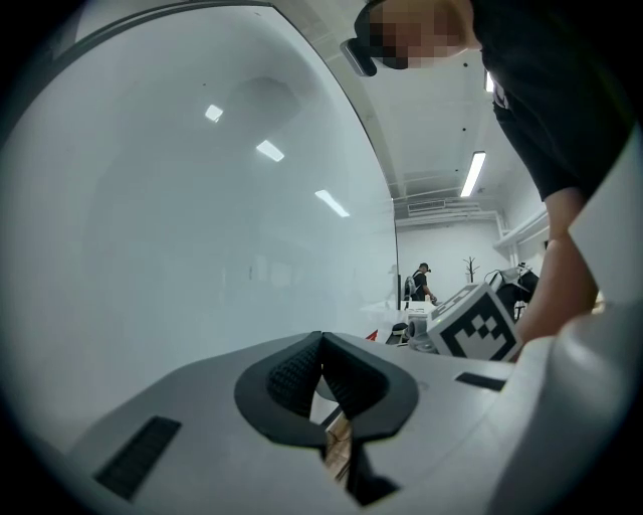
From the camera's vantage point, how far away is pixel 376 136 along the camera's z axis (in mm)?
1935

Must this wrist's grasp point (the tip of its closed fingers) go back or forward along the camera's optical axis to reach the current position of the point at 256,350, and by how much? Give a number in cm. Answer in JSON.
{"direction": "back", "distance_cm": 3.8}

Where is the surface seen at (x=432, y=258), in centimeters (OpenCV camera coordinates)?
(274.3, 1.2, 324.6)

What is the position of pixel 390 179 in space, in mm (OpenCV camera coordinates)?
(1445, -1633, 2804)

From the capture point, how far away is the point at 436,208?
298.9 cm

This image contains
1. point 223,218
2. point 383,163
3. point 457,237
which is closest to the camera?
point 223,218

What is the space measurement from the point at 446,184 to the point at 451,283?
2.269 metres

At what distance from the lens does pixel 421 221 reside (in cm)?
326.5

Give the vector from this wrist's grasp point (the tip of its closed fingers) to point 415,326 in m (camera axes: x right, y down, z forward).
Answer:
(0.094, 0.021, 0.030)

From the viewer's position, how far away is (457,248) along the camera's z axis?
9.800 feet

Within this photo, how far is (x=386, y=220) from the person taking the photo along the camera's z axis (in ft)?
2.384

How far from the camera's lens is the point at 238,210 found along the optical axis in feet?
0.418

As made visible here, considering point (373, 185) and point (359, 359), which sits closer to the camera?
point (359, 359)

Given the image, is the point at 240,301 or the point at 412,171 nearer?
the point at 240,301

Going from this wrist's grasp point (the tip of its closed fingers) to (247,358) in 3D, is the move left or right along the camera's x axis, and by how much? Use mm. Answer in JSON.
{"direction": "left", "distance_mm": 45}

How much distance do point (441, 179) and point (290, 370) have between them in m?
3.921

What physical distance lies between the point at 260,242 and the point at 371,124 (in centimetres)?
265.3

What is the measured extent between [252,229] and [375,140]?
279.5 centimetres

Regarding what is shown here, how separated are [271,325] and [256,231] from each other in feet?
0.381

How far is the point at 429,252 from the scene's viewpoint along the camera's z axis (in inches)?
129.98

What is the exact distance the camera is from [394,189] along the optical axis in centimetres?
305.7

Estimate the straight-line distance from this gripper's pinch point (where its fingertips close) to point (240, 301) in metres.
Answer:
0.098

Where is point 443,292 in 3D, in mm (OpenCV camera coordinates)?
(2893, 821, 2968)

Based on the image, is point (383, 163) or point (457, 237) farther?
point (457, 237)

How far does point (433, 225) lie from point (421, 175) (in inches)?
58.17

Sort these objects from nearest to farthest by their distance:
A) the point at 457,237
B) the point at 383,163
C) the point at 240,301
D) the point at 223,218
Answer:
the point at 223,218, the point at 240,301, the point at 383,163, the point at 457,237

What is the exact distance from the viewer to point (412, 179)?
2680 mm
